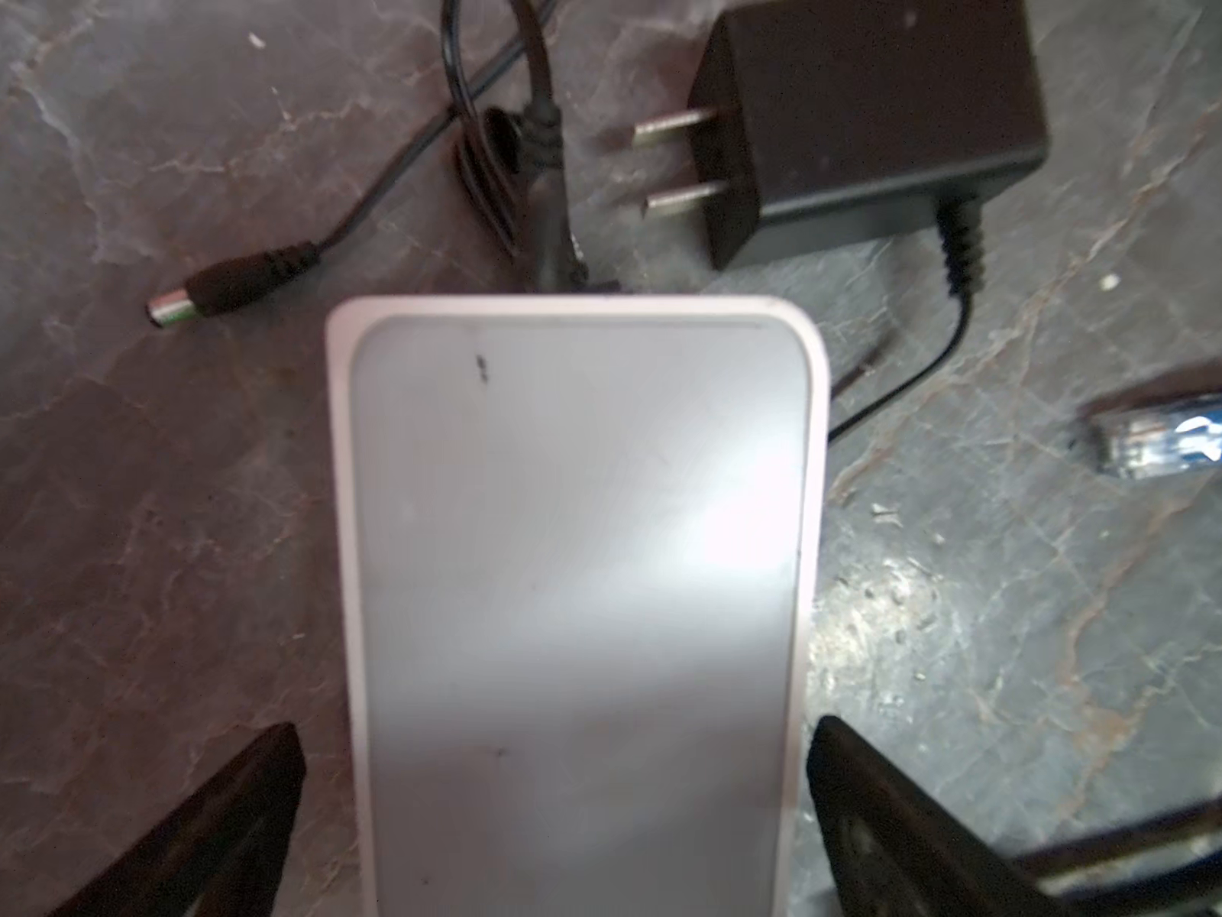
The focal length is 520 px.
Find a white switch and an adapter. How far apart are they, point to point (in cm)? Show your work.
White switch: at (572, 594), depth ≈ 7.7 cm
Adapter: at (866, 119), depth ≈ 8.5 cm
Gap in the image plane ≈ 8.6 cm
Depth gap = 8.5 − 7.7 = 0.8 cm
Total distance = √(gap in the image plane² + depth gap²) = √(8.6² + 0.8²) = 8.6 cm
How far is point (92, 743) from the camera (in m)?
0.111
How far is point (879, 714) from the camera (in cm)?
10.8
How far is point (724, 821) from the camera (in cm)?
8.1
